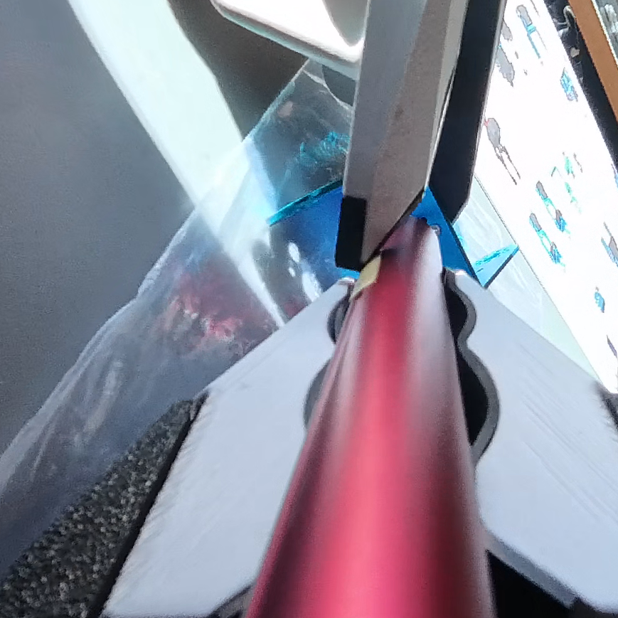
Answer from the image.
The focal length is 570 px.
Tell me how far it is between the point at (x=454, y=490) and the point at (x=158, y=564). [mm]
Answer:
36 mm
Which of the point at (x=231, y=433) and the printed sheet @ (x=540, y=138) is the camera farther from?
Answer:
The printed sheet @ (x=540, y=138)
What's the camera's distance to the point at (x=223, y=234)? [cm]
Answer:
15.7 cm
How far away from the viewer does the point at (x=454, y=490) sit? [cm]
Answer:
6.5 cm
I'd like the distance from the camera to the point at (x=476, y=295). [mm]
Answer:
119 mm
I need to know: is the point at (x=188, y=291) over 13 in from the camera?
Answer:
No
